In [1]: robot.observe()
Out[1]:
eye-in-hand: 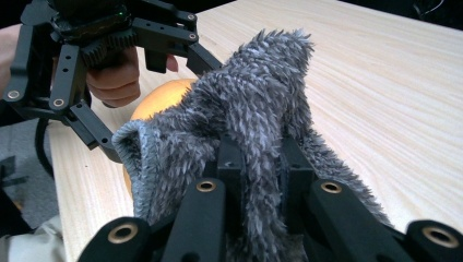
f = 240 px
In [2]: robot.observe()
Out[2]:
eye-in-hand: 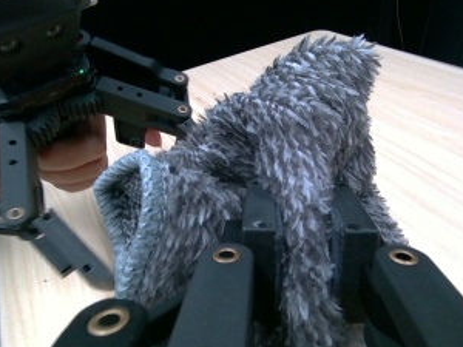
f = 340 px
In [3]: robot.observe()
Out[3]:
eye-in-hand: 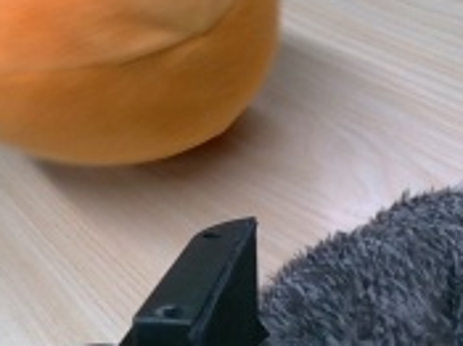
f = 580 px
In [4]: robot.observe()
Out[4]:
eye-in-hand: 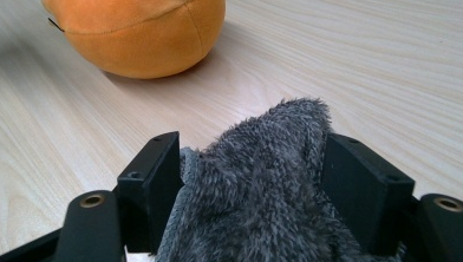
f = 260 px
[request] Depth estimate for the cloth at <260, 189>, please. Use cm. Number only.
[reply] 11.2
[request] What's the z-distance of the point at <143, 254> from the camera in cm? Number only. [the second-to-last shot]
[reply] 21.5
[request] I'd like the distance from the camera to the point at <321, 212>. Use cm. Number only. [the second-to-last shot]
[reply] 20.5
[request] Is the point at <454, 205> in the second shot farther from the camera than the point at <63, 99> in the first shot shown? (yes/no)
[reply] Yes
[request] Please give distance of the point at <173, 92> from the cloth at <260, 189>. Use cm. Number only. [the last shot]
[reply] 13.3
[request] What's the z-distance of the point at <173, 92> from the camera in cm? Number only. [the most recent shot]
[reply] 21.5
